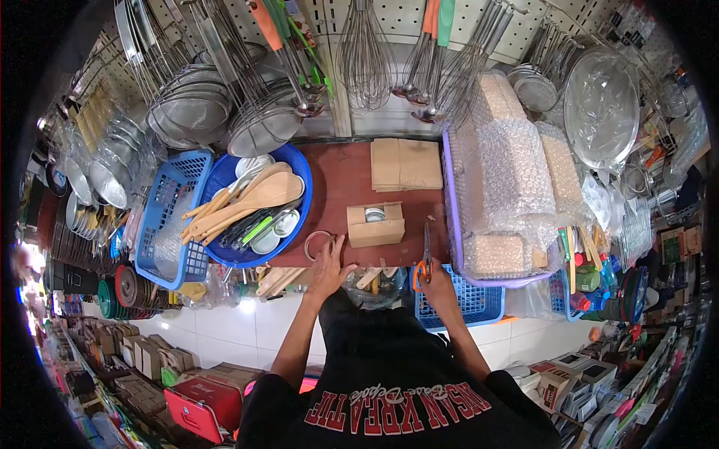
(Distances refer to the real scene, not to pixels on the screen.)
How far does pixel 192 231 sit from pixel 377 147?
571 millimetres

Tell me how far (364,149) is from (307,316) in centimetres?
52.1

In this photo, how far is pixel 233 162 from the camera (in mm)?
567

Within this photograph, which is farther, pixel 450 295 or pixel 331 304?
pixel 331 304

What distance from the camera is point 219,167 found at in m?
0.542

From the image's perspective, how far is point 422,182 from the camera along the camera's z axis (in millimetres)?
641

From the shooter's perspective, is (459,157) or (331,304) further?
(331,304)

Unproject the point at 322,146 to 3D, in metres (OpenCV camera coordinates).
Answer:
(-0.152, -0.262, 0.710)

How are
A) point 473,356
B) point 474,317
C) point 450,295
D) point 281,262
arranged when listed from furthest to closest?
point 474,317
point 281,262
point 450,295
point 473,356

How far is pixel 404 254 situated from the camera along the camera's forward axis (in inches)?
23.90

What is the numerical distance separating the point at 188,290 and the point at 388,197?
3.201ft

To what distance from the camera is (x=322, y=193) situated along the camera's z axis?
667 millimetres

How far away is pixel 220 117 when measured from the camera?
32.2 cm

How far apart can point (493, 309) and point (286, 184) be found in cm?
97.4

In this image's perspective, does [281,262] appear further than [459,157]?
Yes

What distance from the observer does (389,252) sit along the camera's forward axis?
0.612 metres

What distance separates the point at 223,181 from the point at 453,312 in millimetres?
691

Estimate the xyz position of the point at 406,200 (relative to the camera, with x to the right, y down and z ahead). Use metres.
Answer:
(0.110, -0.076, 0.669)

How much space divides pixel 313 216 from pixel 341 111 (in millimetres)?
310

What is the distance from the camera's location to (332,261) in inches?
21.42

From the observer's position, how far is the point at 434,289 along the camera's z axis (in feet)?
1.574

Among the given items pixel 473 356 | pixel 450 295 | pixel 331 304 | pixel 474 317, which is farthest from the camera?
pixel 474 317

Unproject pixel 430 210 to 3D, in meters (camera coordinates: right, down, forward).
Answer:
(0.177, -0.045, 0.652)
